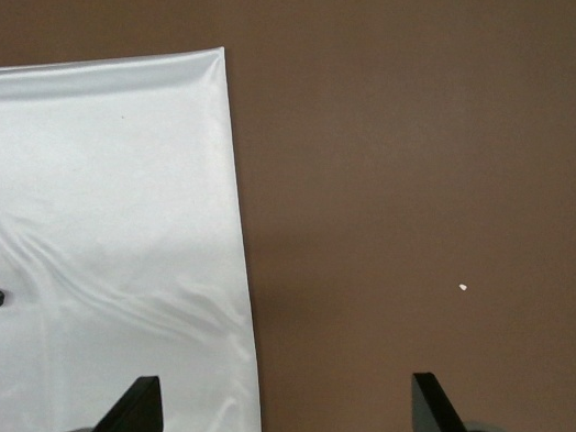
Prompt: Estimate depth: pixel 244,261. (in meters) Digits only.
Response: 0.601

Prompt: Let me know the depth of pixel 102,209. (in meters) Digits only.
Response: 0.612

Prompt: Tell me if pixel 31,268 is beyond 0.8 m from the camera.
Response: no

Prompt: For this image, determine the depth of pixel 479,313. (in meters) Digits only.
Response: 0.581

Prompt: So how far is pixel 444,8 from pixel 133,162? (in meters) Digits only.
Response: 0.469

